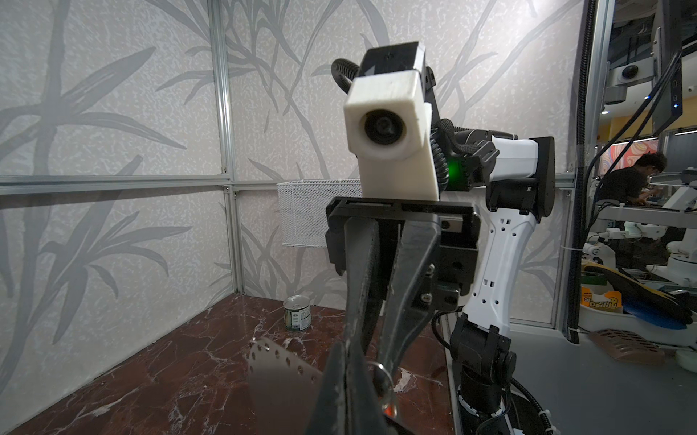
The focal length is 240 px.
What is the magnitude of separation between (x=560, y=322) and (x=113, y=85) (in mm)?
1223

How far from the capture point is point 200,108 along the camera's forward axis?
2.596 feet

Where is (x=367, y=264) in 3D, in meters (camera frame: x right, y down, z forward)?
(0.011, 0.024, 0.134)

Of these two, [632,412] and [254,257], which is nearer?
[632,412]

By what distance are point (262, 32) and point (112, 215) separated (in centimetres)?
65.9

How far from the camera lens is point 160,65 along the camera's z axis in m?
0.666

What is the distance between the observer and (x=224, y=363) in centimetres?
54.8

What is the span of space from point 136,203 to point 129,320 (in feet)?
0.904

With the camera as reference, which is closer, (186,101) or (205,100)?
(186,101)

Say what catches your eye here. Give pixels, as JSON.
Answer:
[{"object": "keyring", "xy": [391, 378]}]

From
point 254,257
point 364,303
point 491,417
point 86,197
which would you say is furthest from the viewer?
point 254,257

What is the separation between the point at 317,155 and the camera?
2.619ft

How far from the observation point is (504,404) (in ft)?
1.360

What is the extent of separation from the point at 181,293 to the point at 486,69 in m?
1.040

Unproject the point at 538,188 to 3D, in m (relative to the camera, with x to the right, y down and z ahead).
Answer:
(0.312, -0.043, 0.398)

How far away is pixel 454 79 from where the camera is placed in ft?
2.143

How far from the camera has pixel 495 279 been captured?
396mm

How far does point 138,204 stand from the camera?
24.71 inches
